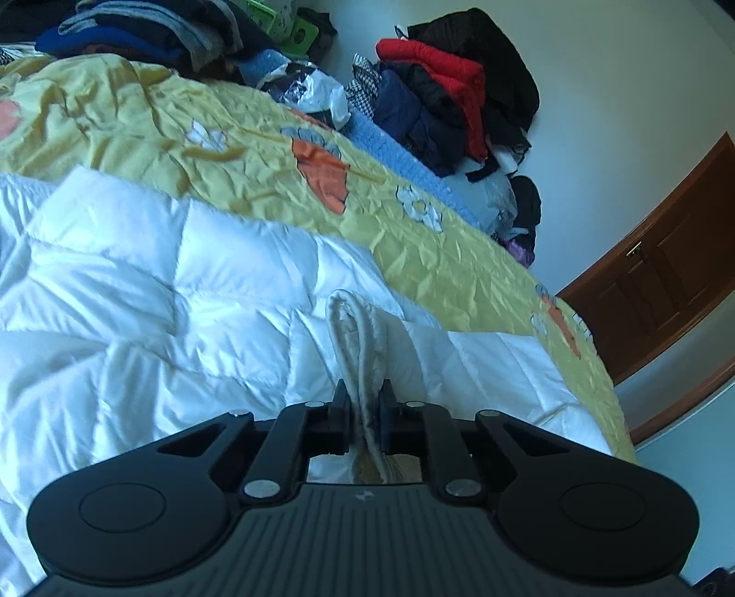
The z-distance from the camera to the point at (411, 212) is 49.2cm.
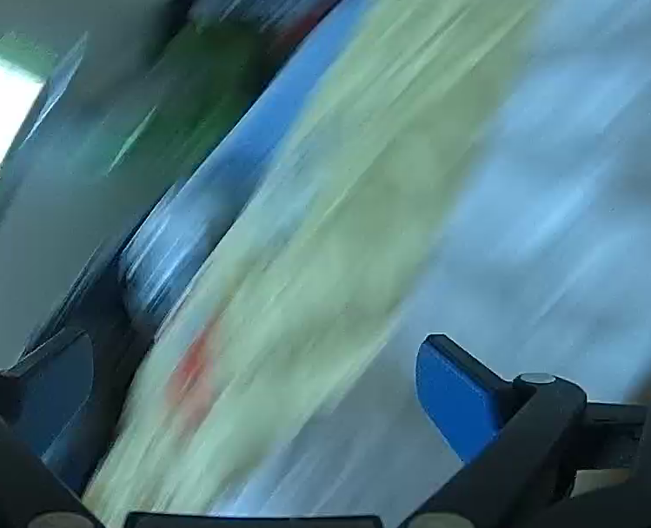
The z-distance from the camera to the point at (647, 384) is 18.3cm.
